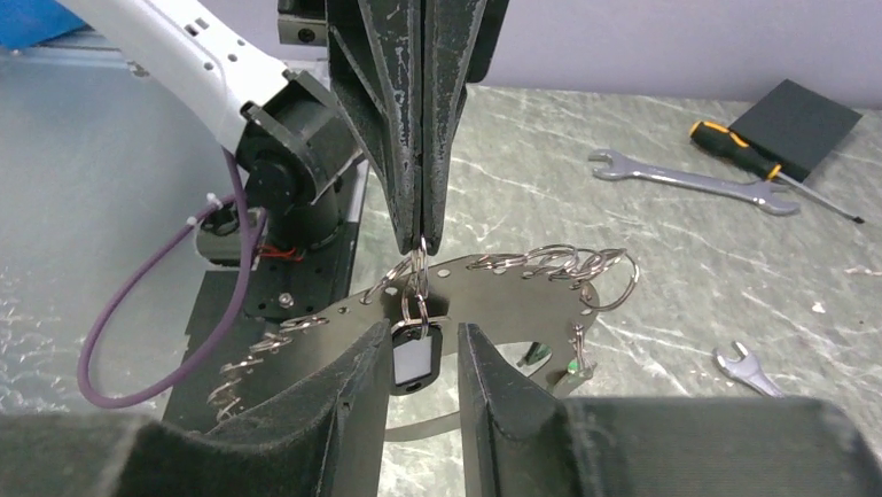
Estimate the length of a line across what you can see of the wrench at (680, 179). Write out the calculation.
Actual span ≈ 22.8 cm
Edge pixels: (589, 160), (799, 204)
Span in pixels = sqrt((799 - 589)^2 + (204 - 160)^2) = 215 px
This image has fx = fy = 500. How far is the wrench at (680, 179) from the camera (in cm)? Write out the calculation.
Distance from the camera = focal length * actual span / span in pixels = 500 * 22.8 / 215 = 53.0 cm
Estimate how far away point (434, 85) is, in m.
0.134
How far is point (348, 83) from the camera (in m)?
0.174
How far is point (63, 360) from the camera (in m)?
0.387
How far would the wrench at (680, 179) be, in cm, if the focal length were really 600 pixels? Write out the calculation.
Distance from the camera = focal length * actual span / span in pixels = 600 * 22.8 / 215 = 63.6 cm
